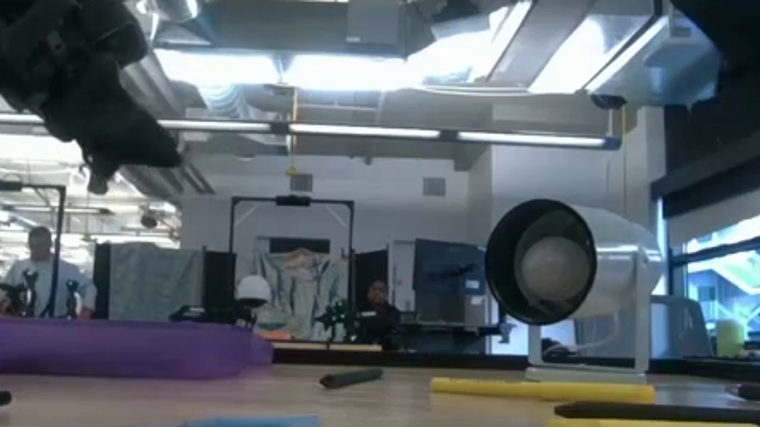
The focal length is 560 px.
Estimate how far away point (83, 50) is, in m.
0.397
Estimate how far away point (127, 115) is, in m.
0.412
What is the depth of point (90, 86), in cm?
39.6
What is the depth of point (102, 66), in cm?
39.7
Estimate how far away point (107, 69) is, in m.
0.404
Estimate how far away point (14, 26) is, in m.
0.343
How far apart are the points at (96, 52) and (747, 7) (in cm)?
48.3
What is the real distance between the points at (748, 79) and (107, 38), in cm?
48.9
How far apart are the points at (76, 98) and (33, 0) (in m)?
0.063
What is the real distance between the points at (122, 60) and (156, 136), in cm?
10.2
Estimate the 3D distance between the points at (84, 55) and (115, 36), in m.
0.054
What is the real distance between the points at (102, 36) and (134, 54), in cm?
4.1
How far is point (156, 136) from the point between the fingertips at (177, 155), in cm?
2.2
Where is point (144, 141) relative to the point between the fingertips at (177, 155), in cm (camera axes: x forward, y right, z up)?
-1.9, -1.8, 0.6
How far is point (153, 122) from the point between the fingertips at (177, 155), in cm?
2.9
